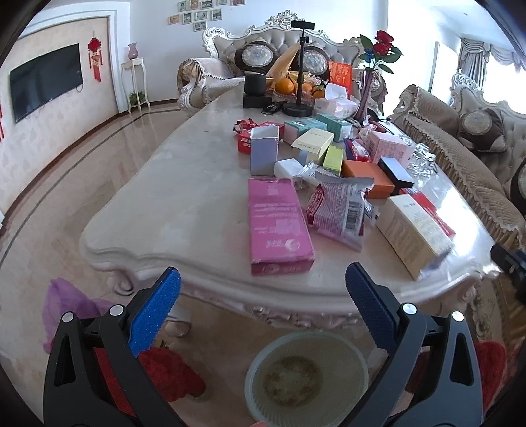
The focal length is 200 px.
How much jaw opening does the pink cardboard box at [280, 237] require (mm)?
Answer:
Something like 55 millimetres.
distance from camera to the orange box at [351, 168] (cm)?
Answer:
The depth is 29 centimetres.
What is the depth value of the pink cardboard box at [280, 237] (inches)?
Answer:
About 7 inches from the camera.
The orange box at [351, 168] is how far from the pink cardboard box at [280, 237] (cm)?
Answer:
Around 18 centimetres, point to point.
